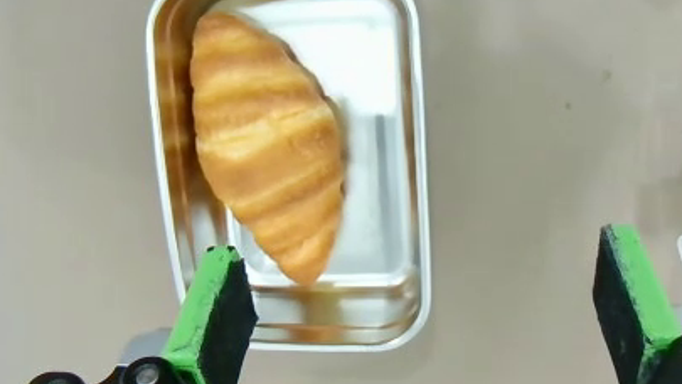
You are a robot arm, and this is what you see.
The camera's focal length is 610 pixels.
The golden croissant located at (x=270, y=147) length?
12.1 centimeters
gripper aperture needed for the golden croissant located at (x=270, y=147)?
7.1 centimeters
What is the depth value of the golden croissant located at (x=270, y=147)?
27.7 centimeters
